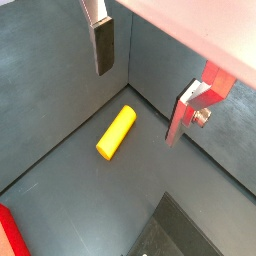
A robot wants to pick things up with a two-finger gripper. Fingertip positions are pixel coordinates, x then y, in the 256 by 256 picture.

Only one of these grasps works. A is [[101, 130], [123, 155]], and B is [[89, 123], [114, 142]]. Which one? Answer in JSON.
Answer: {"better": "A", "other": "finger_hits_object"}

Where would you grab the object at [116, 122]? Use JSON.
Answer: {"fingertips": [[108, 126], [128, 142]]}

